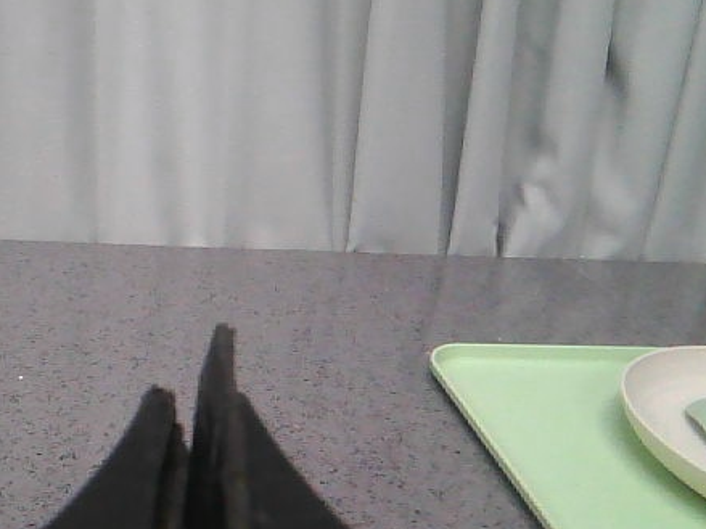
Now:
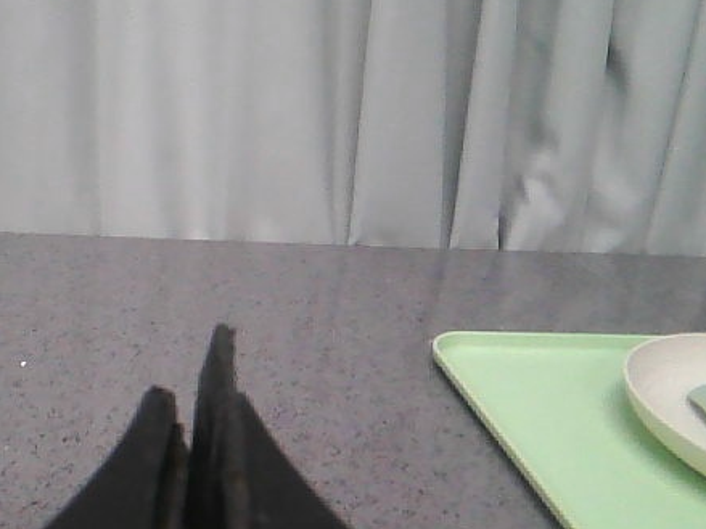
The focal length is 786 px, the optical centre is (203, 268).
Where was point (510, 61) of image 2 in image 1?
[510, 68]
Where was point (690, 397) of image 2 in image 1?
[688, 413]
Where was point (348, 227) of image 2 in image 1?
[346, 234]
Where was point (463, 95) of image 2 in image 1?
[463, 102]
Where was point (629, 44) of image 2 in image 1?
[629, 49]
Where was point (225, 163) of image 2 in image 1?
[224, 169]
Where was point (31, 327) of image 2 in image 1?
[28, 339]
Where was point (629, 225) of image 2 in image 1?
[628, 232]
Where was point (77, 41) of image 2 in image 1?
[75, 48]
